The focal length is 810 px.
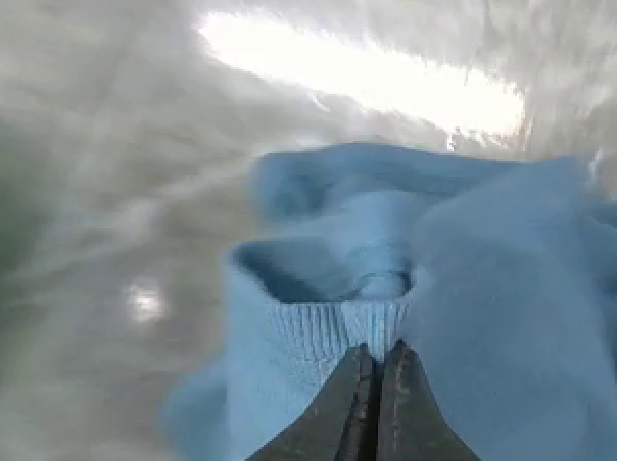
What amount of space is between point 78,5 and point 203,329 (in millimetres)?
140

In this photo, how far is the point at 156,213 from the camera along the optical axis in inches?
13.08

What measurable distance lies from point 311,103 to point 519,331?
0.134 meters

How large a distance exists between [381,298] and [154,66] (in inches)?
7.81

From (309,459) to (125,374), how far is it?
0.854ft

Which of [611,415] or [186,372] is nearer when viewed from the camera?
[611,415]

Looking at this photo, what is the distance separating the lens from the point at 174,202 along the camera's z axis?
0.329 m

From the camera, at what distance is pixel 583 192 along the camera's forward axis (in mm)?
272

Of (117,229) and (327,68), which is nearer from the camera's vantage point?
(327,68)

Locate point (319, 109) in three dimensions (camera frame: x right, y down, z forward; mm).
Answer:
(5, -46, 307)

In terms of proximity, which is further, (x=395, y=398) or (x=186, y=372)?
(x=186, y=372)

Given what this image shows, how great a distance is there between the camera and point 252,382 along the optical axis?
7.54 inches

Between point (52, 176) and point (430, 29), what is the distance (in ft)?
0.548

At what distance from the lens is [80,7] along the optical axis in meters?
0.340

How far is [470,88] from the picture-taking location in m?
0.288

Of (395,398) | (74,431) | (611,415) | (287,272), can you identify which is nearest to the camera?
(395,398)

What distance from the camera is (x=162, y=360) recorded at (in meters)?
0.333

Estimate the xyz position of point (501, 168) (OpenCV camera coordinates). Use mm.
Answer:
(68, -22, 280)

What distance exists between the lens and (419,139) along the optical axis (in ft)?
0.967

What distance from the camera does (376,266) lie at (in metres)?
0.178

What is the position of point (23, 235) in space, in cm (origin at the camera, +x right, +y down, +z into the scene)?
(-11.8, 0.3, 35.4)

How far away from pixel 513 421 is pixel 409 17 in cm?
15.8

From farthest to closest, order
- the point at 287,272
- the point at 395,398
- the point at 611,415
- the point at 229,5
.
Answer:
the point at 229,5 → the point at 611,415 → the point at 287,272 → the point at 395,398
